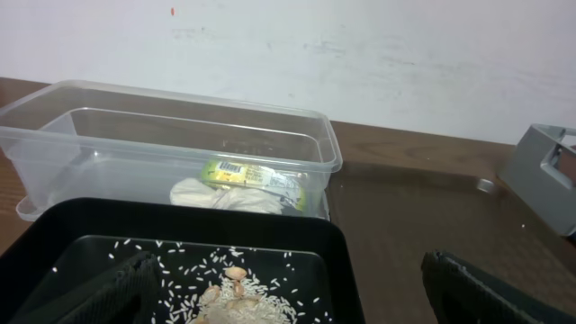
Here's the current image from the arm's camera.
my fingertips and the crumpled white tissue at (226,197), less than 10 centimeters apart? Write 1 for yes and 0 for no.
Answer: 0
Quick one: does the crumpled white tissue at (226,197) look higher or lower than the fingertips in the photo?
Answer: higher
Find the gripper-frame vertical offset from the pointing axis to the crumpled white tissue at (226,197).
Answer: 9.1 centimeters down
